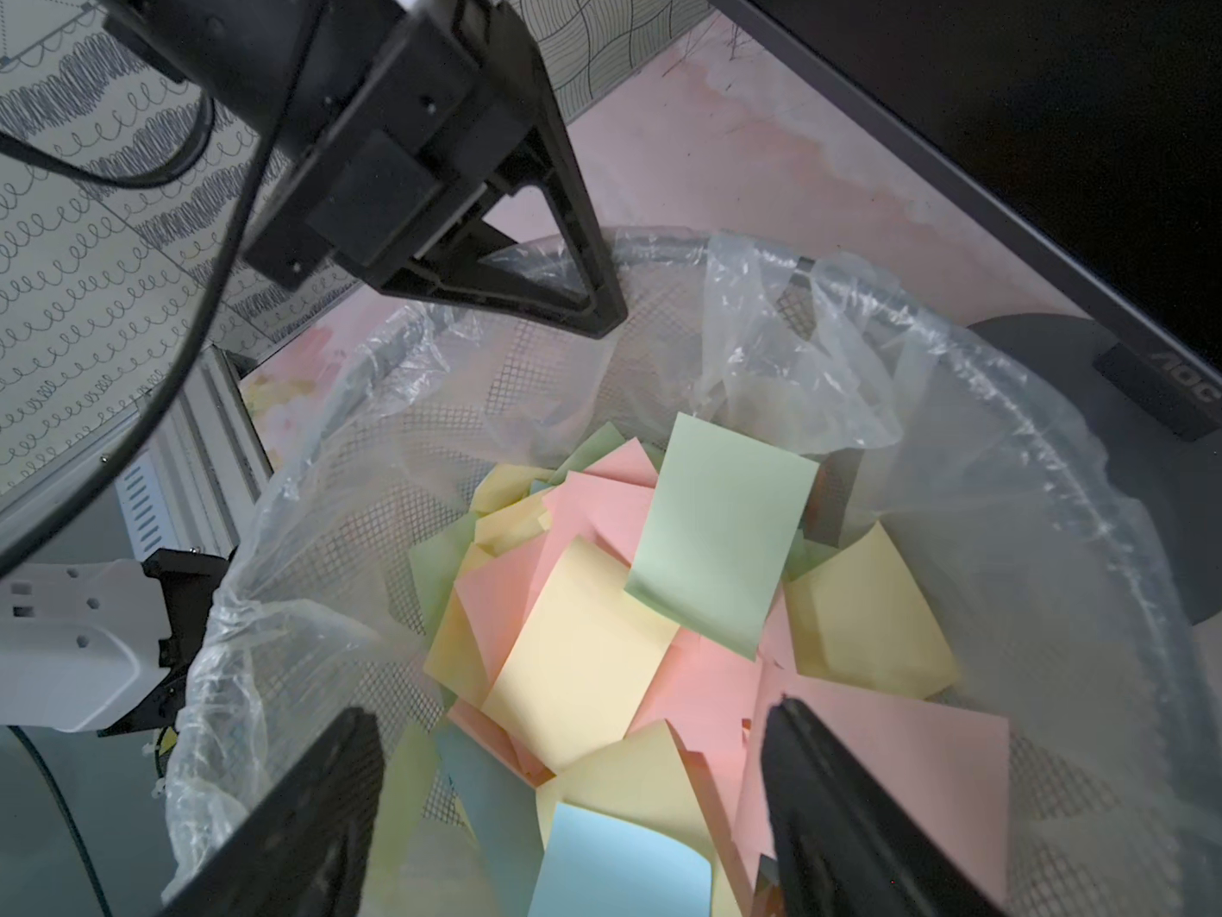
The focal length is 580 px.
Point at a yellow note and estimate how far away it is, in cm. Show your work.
Position in the image: (592, 642)
Endpoints: (522, 630), (643, 694)
Size in pixels = √((643 - 522)² + (694 - 630)²) = 137 px
Actual size ≈ 5.6 cm
Depth = focal length · actual size / size in pixels = 580 · 5.6 / 137 = 23.7 cm
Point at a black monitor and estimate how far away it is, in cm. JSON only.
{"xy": [1127, 71], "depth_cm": 19.5}
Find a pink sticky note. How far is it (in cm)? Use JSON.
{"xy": [955, 807], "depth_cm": 17.0}
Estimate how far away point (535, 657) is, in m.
0.25
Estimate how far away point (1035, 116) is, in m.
0.23
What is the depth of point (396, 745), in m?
0.23
